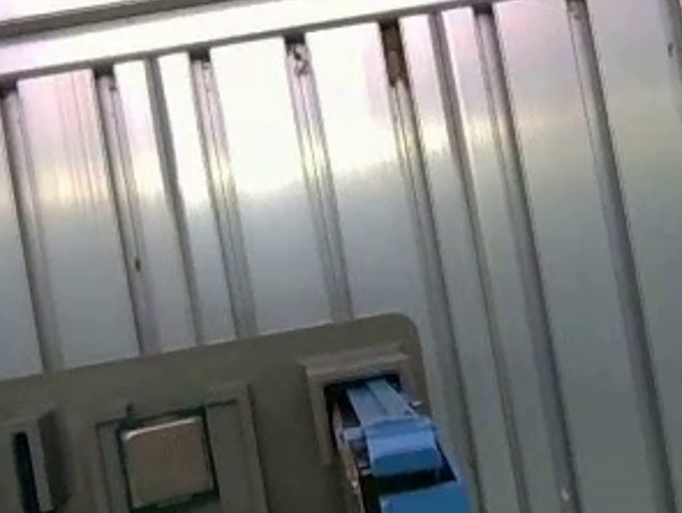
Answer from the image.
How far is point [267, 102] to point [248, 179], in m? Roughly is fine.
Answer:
0.03 m
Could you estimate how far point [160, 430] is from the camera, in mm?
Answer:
356 mm
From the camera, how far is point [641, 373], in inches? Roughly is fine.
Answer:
15 in
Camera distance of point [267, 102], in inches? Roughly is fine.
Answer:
15 in
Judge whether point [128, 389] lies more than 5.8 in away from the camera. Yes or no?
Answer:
yes
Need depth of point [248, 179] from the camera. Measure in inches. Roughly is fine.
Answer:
15 in
